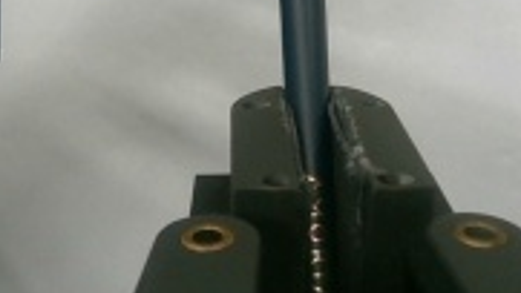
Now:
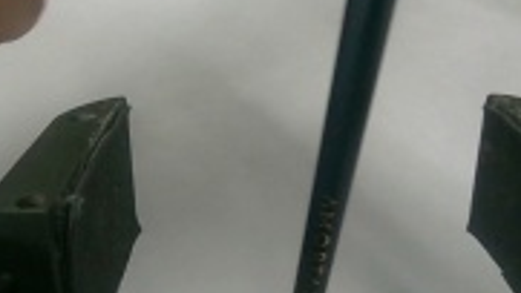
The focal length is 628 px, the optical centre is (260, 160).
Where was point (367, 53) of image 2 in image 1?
moved
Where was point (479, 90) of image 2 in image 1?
hidden
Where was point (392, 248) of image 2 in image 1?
hidden
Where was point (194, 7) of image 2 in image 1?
[68, 27]
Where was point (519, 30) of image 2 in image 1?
[341, 2]
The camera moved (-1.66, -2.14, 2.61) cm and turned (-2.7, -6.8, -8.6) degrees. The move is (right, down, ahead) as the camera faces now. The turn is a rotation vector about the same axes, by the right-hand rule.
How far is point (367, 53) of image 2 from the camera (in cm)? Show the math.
Match in image 1: it moved, so can't triangulate
Estimated depth ~ 9.2 cm
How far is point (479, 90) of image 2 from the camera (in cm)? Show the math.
Match in image 1: hidden, so can't triangulate
Estimated depth ~ 19.5 cm
